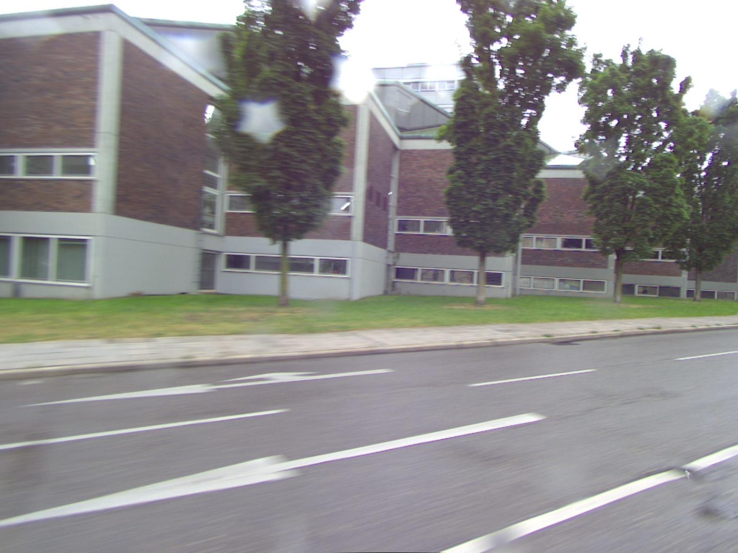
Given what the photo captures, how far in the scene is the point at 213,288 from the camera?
795 inches

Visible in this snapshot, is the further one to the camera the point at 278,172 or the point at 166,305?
the point at 278,172

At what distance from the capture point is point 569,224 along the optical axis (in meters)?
31.8

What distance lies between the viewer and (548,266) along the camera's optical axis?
3217 cm

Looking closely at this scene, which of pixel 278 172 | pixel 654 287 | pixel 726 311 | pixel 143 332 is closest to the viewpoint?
pixel 143 332

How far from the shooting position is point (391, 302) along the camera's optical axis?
1878cm

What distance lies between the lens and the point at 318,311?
13.5m

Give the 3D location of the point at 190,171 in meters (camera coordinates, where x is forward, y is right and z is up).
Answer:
(20.67, -7.92, 4.49)

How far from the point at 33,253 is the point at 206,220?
294 inches

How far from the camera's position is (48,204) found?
16836mm

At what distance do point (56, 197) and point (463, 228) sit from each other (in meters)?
15.5

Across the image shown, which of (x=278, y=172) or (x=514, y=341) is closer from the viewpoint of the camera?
(x=514, y=341)

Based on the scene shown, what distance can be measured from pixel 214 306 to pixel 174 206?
25.7 ft

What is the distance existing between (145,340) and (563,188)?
30386mm

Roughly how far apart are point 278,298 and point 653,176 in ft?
67.8

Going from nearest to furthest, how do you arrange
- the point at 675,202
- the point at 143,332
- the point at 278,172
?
the point at 143,332 < the point at 278,172 < the point at 675,202

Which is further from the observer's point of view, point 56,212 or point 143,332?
point 56,212

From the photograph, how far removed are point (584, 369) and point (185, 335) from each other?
7749mm

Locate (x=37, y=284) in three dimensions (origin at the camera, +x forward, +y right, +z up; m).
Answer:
(16.94, -11.88, -0.28)

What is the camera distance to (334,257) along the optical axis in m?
24.1

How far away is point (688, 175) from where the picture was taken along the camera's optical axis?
29.4 m

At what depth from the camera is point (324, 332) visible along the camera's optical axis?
10.8m

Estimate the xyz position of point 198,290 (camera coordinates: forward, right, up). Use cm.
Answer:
(1873, -686, -56)
